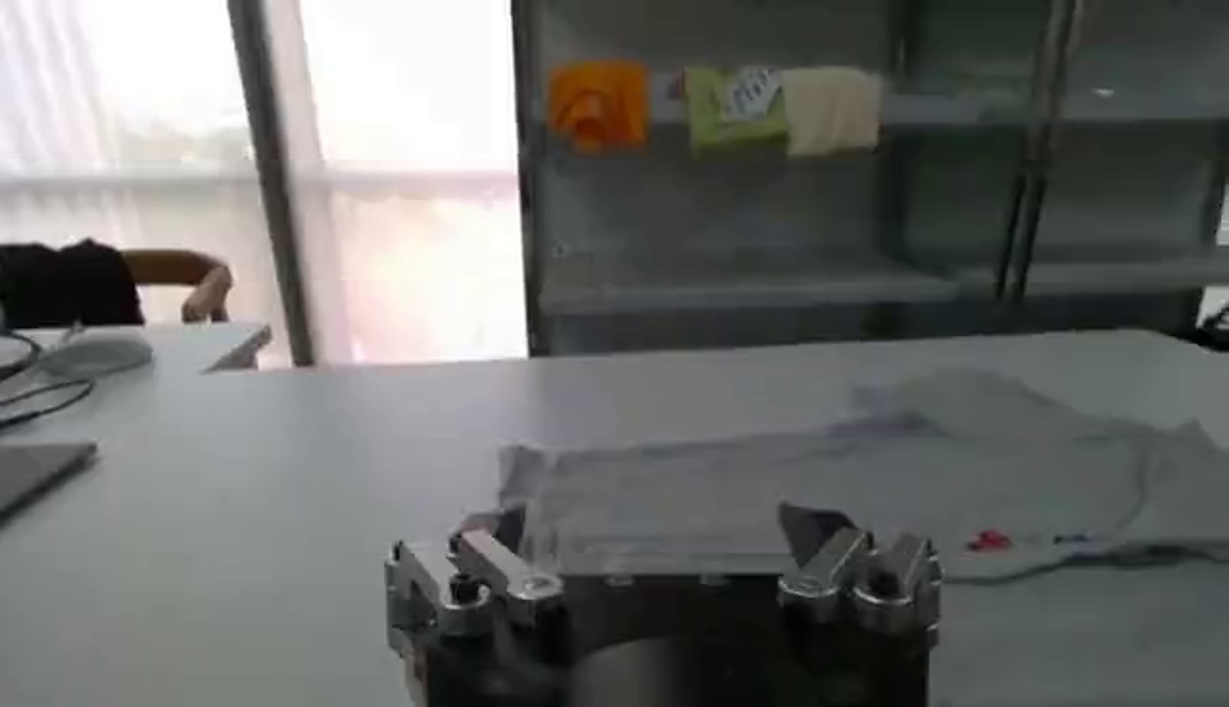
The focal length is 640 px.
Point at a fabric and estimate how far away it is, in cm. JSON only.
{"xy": [834, 95], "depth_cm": 121.0}
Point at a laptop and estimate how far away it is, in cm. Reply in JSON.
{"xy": [35, 465], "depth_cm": 48.7}
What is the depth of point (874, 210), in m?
1.671
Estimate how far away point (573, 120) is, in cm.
116.2
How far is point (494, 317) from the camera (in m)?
1.879
